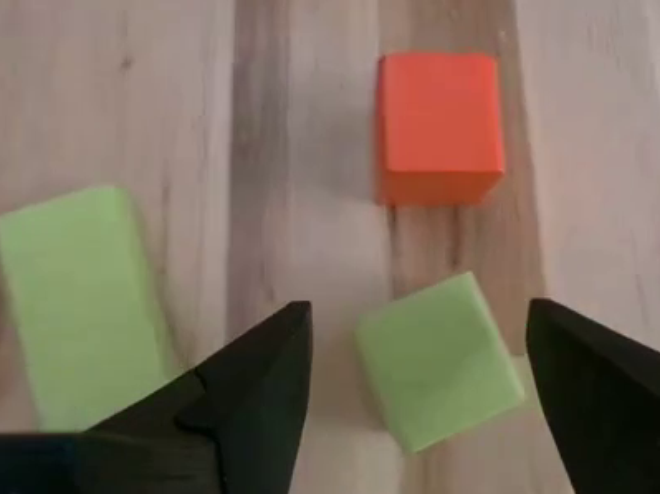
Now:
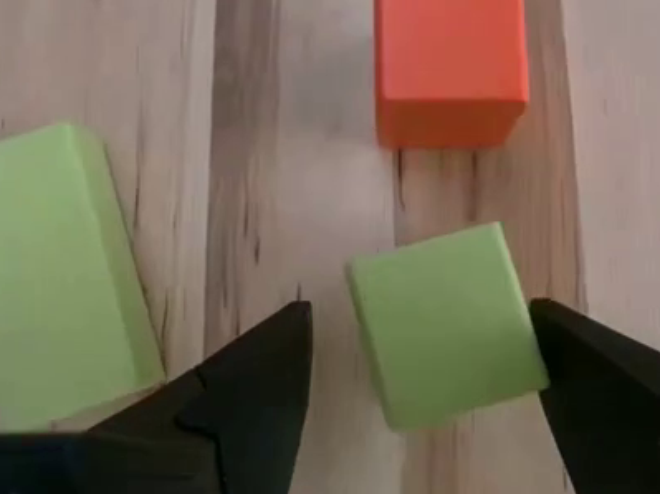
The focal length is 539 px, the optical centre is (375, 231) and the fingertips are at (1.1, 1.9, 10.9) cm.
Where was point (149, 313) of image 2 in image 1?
[176, 351]
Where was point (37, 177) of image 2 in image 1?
[83, 232]
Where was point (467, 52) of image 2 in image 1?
[455, 132]
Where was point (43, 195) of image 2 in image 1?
[89, 248]
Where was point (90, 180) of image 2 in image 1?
[129, 233]
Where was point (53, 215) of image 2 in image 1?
[98, 265]
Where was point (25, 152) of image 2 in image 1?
[72, 210]
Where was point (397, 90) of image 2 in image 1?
[399, 163]
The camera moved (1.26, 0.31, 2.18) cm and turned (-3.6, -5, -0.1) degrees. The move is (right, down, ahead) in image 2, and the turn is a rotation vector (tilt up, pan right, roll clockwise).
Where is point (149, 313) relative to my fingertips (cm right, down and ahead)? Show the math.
Match in image 1: (176, 351)
Lens distortion: small
Corrected for the turn = (176, 351) rotated by (3.6, 5, 0.1) degrees = (230, 313)
Parallax in x = 230 - 149 = 81 px
Pixels from centre = 230 - 375 = -145 px
Depth = (focal length * move right - pixels from centre * move ahead) / parallax = (539 * 1.26 - (-145) * 2.18) / 81 = (679.14 - (-316.1)) / 81 = 995.24 / 81 = 12.3 cm
Right of the camera = (x - centre x) * depth / focal length = (149 - 375) * 12.3 / 539 = -5.2 cm
Down from the camera = (y - centre y) * depth / focal length = (313 - 231) * 12.3 / 539 = 1.9 cm
From the fingertips = (right, down, depth) - fingertips = (-5.2, 1.9, 12.3) - (1.1, 1.9, 10.9) = (-6.3, 0.0, 1.4) cm
Between the fingers? no
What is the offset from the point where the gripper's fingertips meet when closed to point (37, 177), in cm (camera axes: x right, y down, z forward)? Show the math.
Match in image 1: (83, 232)
Lens distortion: small
Corrected for the turn = (83, 232) rotated by (3.6, 5, 0.1) degrees = (141, 198)
Parallax in x = 141 - 37 = 104 px
Pixels from centre = 141 - 375 = -234 px
Depth = (focal length * move right - pixels from centre * move ahead) / parallax = (539 * 1.26 - (-234) * 2.18) / 104 = (679.14 - (-510.12)) / 104 = 1189.26 / 104 = 11.4 cm
Right of the camera ~ -7.3 cm
Down from the camera ~ -1.1 cm
From the fingertips = (right, down, depth) - fingertips = (-7.3, -1.1, 11.4) - (1.1, 1.9, 10.9) = (-8.4, -3.0, 0.5) cm
Between the fingers? no
